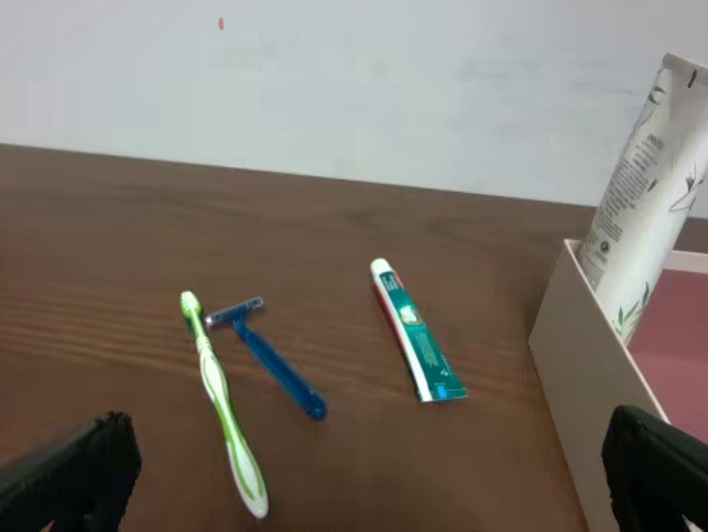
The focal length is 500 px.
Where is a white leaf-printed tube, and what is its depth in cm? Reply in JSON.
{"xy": [695, 93], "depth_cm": 24.1}
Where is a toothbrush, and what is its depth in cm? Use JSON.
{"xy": [245, 471], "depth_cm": 25.4}
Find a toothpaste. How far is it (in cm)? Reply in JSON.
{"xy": [432, 371], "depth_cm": 32.8}
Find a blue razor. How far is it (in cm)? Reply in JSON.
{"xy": [231, 316], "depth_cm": 36.8}
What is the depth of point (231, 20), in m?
0.532
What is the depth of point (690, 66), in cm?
24.7
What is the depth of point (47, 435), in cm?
27.5
